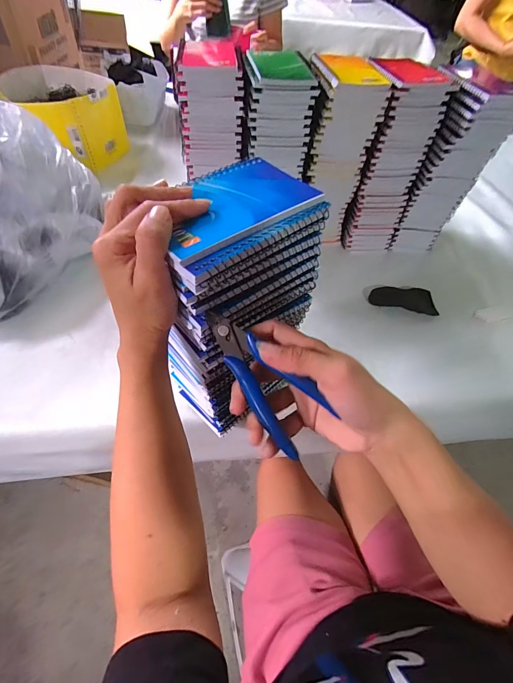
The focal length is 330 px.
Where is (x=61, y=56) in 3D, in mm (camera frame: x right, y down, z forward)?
(-543, -793, 922)

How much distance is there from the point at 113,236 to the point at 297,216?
12.9 cm

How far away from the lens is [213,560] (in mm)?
955

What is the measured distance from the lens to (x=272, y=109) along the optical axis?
18.08 inches

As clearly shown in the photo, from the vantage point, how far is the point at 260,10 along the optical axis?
3.527 feet

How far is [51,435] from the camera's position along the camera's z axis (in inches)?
17.51

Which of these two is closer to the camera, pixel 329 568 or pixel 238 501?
pixel 329 568

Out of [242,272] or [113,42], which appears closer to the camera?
[242,272]

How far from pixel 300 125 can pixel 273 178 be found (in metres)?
0.272

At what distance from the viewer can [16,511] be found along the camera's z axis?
991 mm

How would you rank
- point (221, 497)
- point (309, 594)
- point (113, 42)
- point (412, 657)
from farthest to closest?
point (113, 42)
point (221, 497)
point (309, 594)
point (412, 657)

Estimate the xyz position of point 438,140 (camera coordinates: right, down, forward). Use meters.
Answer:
(0.281, -0.310, 0.510)

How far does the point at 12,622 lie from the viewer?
85.8cm

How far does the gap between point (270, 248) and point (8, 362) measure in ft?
1.403

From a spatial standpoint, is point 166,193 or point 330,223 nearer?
point 166,193

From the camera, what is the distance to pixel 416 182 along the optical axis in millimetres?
565

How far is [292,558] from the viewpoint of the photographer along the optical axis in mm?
461

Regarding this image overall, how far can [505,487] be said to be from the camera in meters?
1.174

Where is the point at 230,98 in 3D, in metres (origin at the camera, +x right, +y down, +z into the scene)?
(-0.037, -0.347, 0.473)

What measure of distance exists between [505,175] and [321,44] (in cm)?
158.8

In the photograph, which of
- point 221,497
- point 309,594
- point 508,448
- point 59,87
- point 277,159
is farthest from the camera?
point 508,448

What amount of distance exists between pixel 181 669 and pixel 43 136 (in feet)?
2.255

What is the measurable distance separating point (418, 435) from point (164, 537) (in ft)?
0.641
